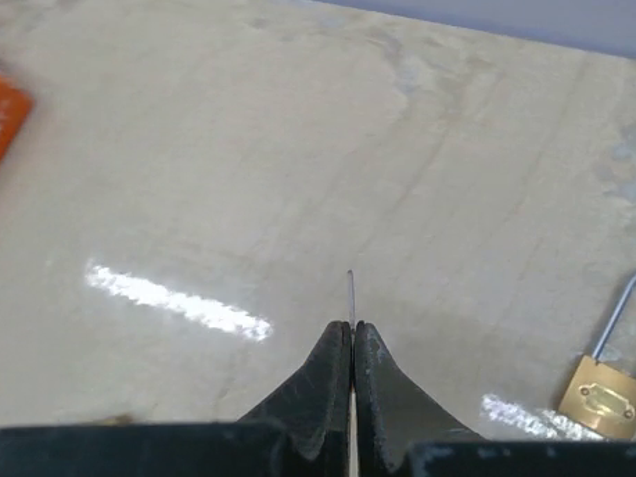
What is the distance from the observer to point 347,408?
8.9cm

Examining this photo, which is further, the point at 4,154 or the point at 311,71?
the point at 4,154

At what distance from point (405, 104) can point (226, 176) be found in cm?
9.4

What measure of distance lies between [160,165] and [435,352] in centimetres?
16.6

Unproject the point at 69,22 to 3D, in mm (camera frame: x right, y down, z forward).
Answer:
(-138, -120, 319)

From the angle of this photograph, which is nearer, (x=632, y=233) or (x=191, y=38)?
(x=632, y=233)

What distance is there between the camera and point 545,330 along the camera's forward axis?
225mm

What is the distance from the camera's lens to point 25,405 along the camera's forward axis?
270 millimetres

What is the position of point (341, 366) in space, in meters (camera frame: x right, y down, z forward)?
(0.005, 0.026, 0.107)

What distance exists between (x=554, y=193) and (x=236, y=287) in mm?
153

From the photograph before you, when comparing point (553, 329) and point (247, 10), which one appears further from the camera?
point (247, 10)

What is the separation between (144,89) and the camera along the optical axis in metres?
0.298

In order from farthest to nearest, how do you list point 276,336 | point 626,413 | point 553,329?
point 276,336, point 553,329, point 626,413

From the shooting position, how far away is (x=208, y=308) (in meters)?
0.261

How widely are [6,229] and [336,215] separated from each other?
17.6 cm

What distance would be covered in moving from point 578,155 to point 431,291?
0.091 metres

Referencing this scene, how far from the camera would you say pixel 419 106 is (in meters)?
0.262

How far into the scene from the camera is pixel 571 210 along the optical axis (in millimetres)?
235

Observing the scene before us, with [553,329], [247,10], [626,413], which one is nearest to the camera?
[626,413]

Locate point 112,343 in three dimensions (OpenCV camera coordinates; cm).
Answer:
(-9.9, 5.1, 26.8)

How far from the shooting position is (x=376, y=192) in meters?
0.257

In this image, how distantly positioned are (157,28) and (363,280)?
7.08 inches

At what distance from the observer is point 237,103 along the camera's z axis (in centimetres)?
28.4
